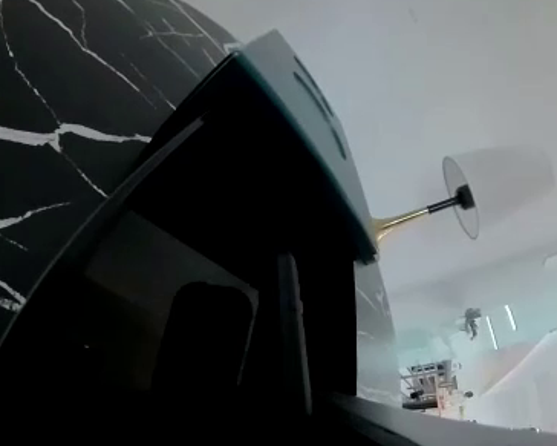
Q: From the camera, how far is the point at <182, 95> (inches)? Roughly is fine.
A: 6 inches
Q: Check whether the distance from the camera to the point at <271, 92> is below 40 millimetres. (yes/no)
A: No
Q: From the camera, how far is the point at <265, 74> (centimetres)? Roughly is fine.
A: 9 centimetres
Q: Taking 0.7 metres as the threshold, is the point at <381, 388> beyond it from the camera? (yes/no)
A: No
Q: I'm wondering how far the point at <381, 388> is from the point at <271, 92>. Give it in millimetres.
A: 379 millimetres
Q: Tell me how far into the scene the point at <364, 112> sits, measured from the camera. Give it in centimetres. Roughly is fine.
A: 49 centimetres
